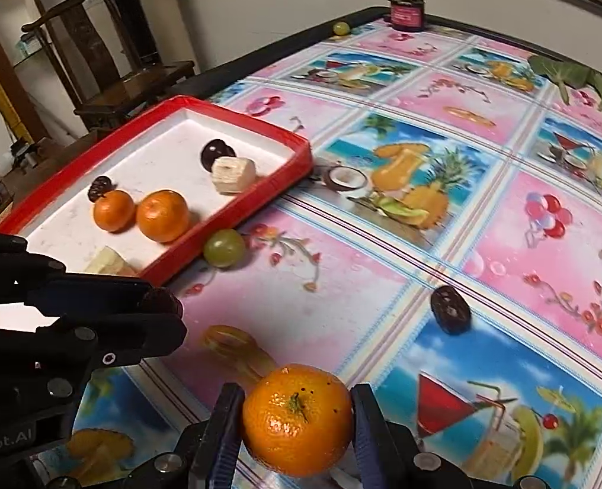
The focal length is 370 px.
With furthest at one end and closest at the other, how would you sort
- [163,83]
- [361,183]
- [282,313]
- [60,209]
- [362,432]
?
[163,83] > [60,209] > [361,183] > [282,313] > [362,432]

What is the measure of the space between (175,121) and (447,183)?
0.940ft

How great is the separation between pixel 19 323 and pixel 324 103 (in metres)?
0.35

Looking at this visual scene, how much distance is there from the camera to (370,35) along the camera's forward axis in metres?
0.51

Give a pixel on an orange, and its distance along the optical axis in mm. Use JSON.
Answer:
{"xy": [297, 419], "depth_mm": 93}

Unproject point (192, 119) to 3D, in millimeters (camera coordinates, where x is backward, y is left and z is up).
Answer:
(-372, 117, 140)

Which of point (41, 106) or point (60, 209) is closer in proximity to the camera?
point (60, 209)

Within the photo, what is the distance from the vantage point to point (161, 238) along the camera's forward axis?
0.766 ft

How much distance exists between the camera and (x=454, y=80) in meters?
0.38

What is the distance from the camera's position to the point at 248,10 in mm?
1560

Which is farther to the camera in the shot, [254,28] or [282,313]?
[254,28]

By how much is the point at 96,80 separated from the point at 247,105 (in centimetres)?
147.4

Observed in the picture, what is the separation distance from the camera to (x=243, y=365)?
18.2cm

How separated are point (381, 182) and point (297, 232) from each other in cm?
7.7

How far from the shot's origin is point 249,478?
142 millimetres

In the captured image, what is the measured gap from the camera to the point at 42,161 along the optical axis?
1.40 metres

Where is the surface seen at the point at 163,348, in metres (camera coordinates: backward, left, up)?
(-0.136, 0.056, -0.041)

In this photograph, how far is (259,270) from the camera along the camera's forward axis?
22.4cm
